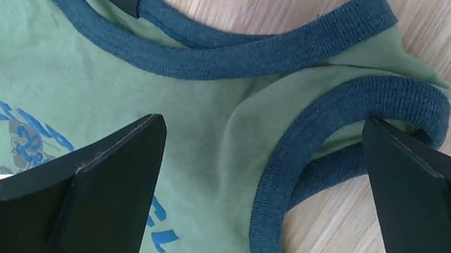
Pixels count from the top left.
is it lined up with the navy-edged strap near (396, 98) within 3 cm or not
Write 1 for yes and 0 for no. 0
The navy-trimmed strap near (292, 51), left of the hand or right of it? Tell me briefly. The navy-trimmed strap near (292, 51) lies to the gripper's right.
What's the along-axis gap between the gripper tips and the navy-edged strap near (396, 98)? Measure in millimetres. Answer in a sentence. The axial distance from the jaws to the navy-edged strap near (396, 98) is 12 mm.
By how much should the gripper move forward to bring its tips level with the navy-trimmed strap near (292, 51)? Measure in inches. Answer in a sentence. Measured along the approach axis, the fingertips are short of the navy-trimmed strap near (292, 51) by 1.5 in.
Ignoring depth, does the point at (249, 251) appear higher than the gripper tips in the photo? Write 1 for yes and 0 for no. 0.
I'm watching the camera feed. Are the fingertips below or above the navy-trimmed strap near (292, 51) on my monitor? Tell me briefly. The fingertips appear below the navy-trimmed strap near (292, 51) in the image.
